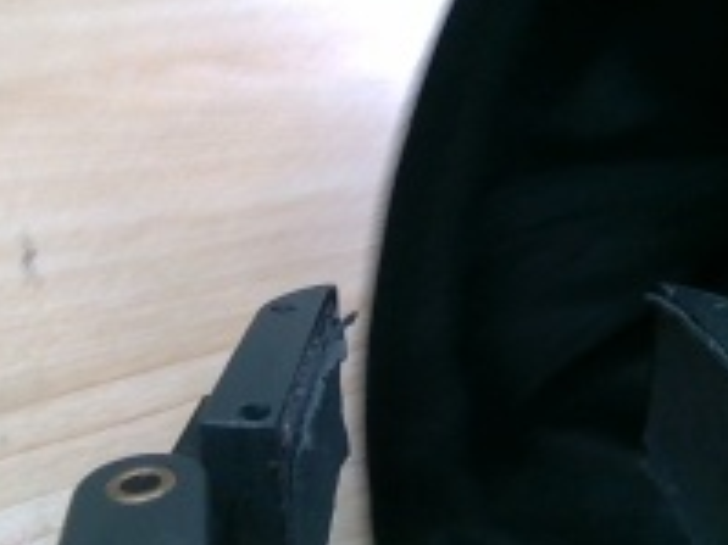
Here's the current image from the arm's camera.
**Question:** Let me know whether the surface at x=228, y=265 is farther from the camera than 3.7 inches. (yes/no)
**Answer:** Yes.

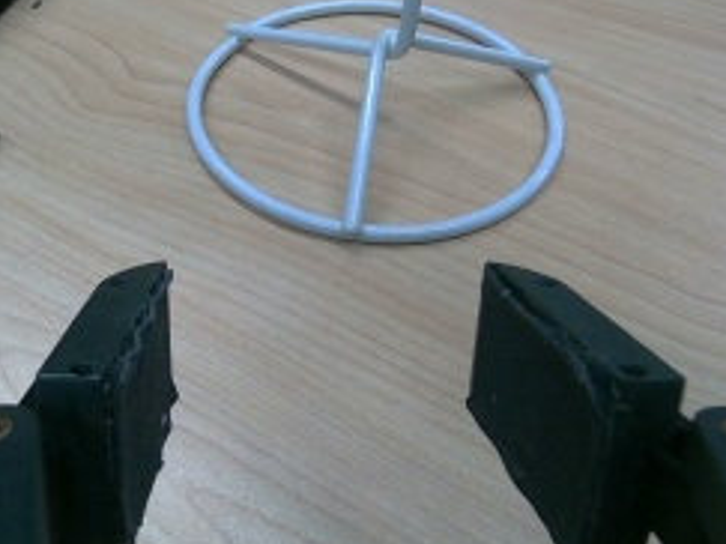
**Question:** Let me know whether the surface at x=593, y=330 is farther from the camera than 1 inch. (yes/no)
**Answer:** Yes.

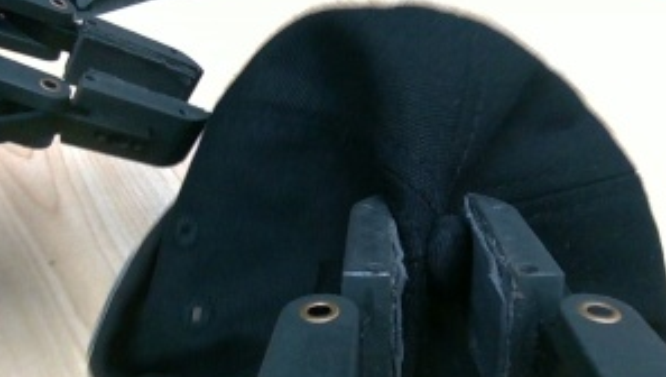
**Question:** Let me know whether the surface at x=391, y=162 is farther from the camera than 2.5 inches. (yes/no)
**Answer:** Yes.

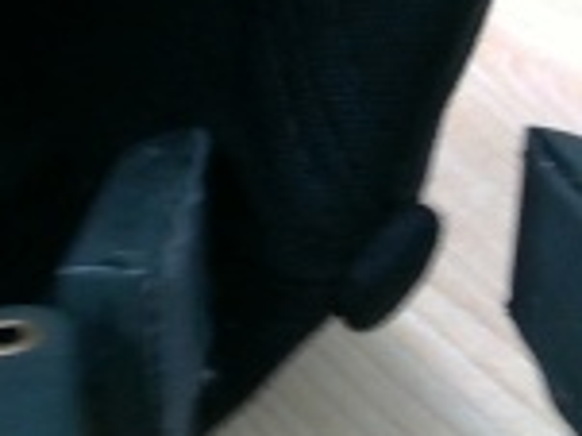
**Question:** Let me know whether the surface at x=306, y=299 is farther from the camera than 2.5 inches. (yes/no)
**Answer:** Yes.

